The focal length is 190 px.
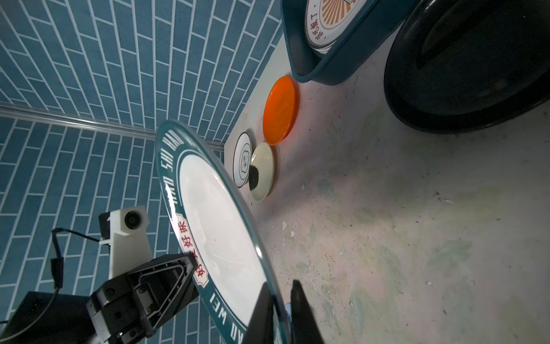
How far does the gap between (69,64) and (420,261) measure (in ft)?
2.998

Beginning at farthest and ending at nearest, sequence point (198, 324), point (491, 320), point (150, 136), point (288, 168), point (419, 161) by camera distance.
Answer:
1. point (150, 136)
2. point (198, 324)
3. point (288, 168)
4. point (419, 161)
5. point (491, 320)

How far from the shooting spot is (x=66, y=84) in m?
0.609

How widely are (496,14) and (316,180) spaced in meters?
0.258

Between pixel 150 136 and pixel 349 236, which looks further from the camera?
pixel 150 136

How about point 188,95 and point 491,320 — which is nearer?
point 491,320

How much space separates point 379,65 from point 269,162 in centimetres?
31.9

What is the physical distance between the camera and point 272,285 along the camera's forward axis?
0.081 m

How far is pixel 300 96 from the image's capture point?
0.417 m

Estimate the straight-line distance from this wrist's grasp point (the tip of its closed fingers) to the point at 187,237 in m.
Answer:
0.142

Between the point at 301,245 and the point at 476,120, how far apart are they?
0.975 feet

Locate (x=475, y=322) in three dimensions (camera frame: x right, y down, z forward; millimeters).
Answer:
(166, 113, 163)

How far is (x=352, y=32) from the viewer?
0.224 metres

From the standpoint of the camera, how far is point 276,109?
0.496m

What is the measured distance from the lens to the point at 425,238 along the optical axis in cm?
20.1

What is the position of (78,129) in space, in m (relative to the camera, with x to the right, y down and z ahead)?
(-0.775, -0.183, 0.744)

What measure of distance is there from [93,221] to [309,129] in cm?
80.8

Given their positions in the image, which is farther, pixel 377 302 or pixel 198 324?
pixel 198 324

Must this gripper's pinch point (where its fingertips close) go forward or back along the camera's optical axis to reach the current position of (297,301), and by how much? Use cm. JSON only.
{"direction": "back", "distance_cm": 1.7}

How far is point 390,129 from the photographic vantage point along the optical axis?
0.793ft

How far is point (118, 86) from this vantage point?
63.6cm

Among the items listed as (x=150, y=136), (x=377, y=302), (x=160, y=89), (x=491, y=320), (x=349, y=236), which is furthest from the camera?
(x=150, y=136)

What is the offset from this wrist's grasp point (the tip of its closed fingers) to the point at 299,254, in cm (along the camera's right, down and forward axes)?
(4.0, 8.6, 28.3)

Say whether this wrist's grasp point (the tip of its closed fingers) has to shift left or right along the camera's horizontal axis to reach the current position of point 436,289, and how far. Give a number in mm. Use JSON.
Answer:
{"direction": "right", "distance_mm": 154}

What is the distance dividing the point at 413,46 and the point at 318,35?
16.7 centimetres

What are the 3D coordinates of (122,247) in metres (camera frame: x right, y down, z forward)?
(-0.173, 0.069, 0.212)

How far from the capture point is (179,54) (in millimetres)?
564
